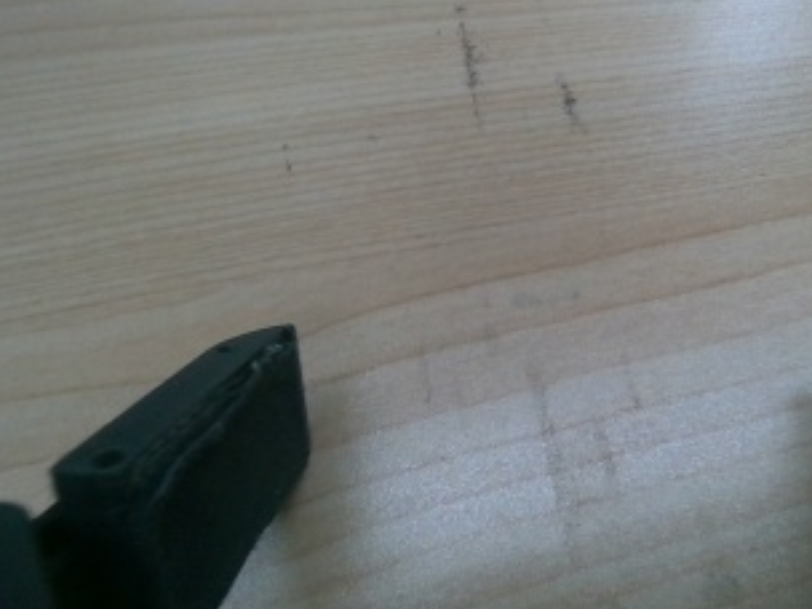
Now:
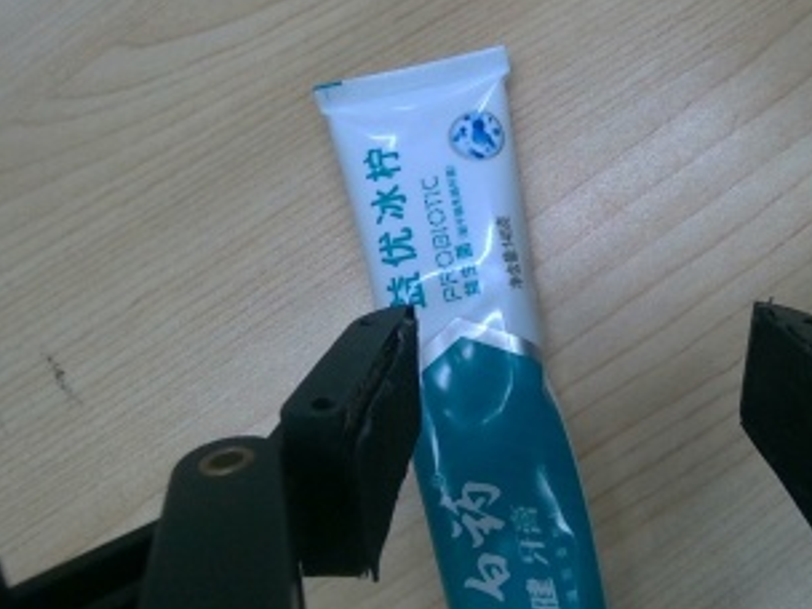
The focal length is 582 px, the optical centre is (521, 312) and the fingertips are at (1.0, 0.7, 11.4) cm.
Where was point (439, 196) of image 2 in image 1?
out of view
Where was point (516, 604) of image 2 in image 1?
out of view
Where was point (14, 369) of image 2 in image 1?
[518, 83]
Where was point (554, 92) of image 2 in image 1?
out of view
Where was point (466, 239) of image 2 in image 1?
out of view
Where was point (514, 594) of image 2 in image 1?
out of view
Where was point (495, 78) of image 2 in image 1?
out of view
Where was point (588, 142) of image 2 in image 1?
out of view
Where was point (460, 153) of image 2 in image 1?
out of view
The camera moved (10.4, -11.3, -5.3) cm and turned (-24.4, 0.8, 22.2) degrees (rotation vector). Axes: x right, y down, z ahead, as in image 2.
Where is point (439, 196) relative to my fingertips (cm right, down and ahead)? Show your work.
Same point in image 1: out of view, so can't triangulate
Depth ≈ 12.8 cm
Right of the camera = (x − centre x) × depth ÷ focal length = (439 − 521) × 12.8 ÷ 582 = -1.8 cm
Down from the camera = (y − centre y) × depth ÷ focal length = (196 − 312) × 12.8 ÷ 582 = -2.6 cm
Offset = (right, down, depth) − fingertips = (-1.8, -2.6, 12.8) − (1.0, 0.7, 11.4) = (-2.8, -3.3, 1.4) cm
Would the fingertips close on that exact spot? no
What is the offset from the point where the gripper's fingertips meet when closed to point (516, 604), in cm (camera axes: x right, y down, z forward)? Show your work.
Same point in image 1: out of view, so can't triangulate
Depth ≈ 11.9 cm
Right of the camera = (x − centre x) × depth ÷ focal length = (516 − 521) × 11.9 ÷ 582 = -0.1 cm
Down from the camera = (y − centre y) × depth ÷ focal length = (604 − 312) × 11.9 ÷ 582 = 6.0 cm
Offset = (right, down, depth) − fingertips = (-0.1, 6.0, 11.9) − (1.0, 0.7, 11.4) = (-1.1, 5.3, 0.5) cm
Would the fingertips close on that exact spot? no
